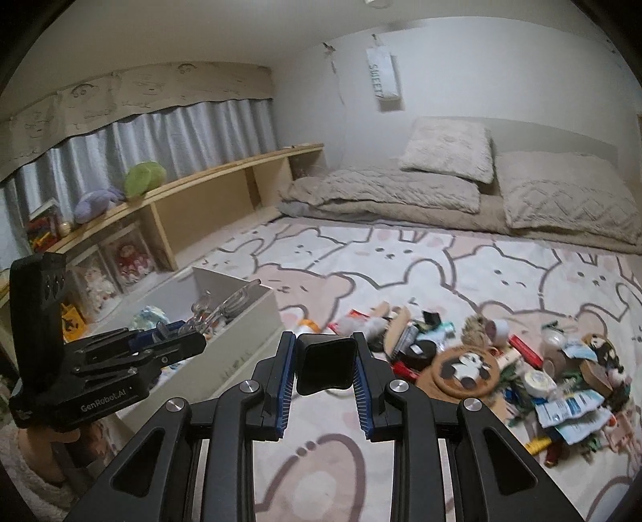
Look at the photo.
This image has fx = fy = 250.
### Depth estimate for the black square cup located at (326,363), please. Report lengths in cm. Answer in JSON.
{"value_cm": 10.6}

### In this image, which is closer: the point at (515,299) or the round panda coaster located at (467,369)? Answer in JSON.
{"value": "round panda coaster located at (467,369)"}

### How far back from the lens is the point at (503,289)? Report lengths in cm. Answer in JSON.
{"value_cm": 43.3}

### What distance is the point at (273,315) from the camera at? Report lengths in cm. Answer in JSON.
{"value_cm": 39.2}

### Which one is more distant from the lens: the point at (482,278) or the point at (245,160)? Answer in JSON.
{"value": "point at (245,160)"}

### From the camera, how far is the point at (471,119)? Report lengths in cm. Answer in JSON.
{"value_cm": 82.8}

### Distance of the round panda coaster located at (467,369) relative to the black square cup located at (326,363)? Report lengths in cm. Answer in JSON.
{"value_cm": 25.5}

